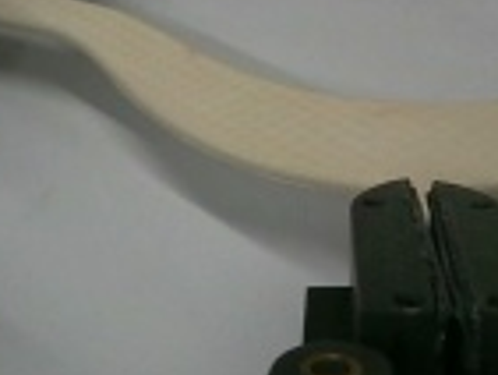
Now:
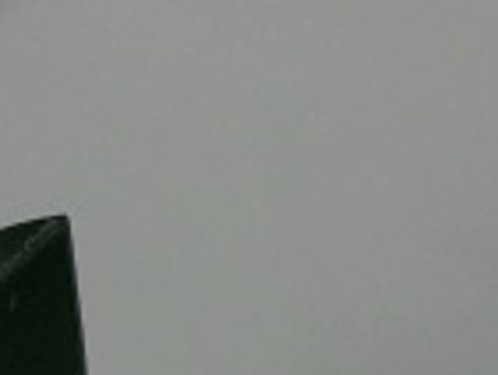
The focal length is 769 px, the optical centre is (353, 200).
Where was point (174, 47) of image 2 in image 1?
out of view
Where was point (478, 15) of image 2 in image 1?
out of view
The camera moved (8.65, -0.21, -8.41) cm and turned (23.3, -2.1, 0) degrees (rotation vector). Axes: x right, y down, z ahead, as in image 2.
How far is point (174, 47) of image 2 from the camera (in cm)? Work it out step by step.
Match in image 1: out of view, so can't triangulate
Depth by eye ~ 34.9 cm
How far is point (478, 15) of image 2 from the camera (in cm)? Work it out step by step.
Match in image 1: out of view, so can't triangulate
Depth by eye ~ 33.0 cm
